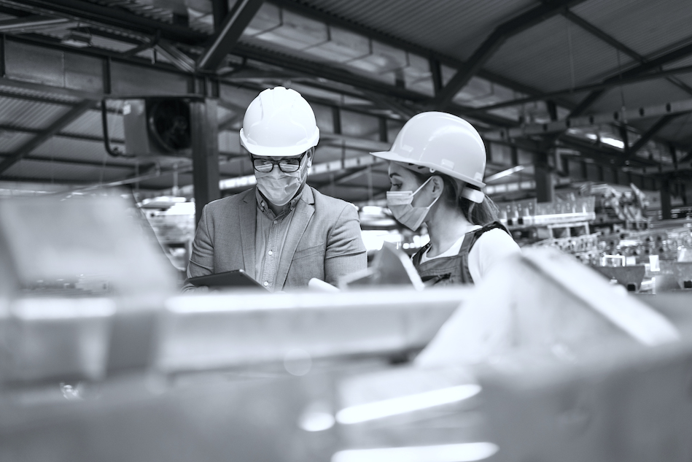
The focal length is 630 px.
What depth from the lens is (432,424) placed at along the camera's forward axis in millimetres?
448

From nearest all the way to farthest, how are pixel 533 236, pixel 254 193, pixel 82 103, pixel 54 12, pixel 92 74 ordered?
pixel 254 193
pixel 54 12
pixel 92 74
pixel 533 236
pixel 82 103

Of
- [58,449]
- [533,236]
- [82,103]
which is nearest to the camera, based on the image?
[58,449]

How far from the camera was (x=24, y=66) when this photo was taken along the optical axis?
5236mm

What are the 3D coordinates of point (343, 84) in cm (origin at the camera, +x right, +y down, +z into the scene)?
(-3, -171, 737)

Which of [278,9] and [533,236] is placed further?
[533,236]

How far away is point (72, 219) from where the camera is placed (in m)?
0.49

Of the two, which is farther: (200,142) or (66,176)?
(66,176)

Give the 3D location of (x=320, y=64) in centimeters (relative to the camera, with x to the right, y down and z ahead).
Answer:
(-28, -184, 699)

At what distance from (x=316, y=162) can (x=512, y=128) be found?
14.3 ft

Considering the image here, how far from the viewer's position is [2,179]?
11.0m

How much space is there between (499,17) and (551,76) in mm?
2528

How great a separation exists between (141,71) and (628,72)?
7.14 meters

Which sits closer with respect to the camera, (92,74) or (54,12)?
(54,12)

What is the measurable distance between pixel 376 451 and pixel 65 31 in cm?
527

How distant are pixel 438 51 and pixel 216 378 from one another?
25.2 feet

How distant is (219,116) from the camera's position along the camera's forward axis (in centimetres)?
940

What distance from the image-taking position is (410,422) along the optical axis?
17.5 inches

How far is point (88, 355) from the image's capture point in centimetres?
48

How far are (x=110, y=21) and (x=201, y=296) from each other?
516 centimetres

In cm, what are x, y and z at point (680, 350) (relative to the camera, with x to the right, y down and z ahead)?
(32, 12, 61)

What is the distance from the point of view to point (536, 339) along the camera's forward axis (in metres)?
0.68

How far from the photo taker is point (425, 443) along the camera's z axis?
1.46 feet
